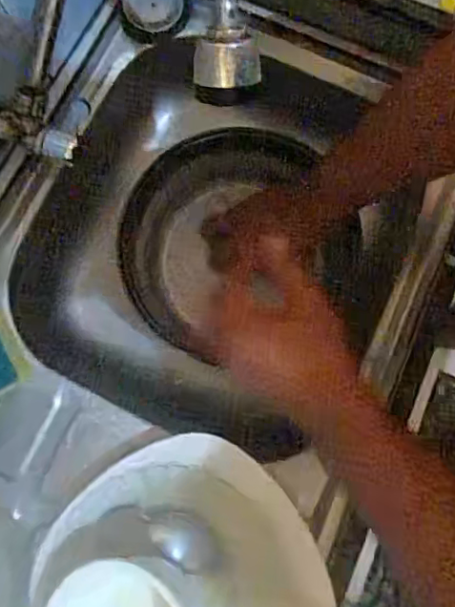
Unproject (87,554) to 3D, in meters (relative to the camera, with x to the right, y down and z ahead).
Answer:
(-0.111, 0.192, 0.499)

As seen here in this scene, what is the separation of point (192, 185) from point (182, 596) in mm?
363

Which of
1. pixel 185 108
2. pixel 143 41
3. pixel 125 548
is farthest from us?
pixel 185 108

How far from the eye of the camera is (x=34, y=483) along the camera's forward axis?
0.541 m

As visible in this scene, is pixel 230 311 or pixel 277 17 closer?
pixel 277 17

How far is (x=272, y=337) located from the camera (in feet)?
2.019

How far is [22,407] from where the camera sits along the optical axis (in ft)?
1.789

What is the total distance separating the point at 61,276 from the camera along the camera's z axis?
66.2 centimetres

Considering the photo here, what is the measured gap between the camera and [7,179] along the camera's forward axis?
524 mm

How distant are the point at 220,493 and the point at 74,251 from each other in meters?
0.322

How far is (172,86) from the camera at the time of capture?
632mm

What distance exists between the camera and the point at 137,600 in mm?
495

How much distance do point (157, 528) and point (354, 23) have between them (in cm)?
48.6

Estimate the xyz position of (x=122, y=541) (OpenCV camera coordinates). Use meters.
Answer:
(-0.084, 0.184, 0.504)

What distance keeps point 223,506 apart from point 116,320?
24.3 cm

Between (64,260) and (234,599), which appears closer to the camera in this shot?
(234,599)

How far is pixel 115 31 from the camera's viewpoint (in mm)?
552

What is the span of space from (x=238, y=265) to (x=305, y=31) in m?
0.259

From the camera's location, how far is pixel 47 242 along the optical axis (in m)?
0.656

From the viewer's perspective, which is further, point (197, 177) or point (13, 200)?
point (197, 177)

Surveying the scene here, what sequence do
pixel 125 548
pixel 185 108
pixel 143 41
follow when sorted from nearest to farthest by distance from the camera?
pixel 125 548
pixel 143 41
pixel 185 108

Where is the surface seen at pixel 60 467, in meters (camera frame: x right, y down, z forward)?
(-0.147, 0.138, 0.542)

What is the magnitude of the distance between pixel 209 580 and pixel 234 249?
0.298 metres
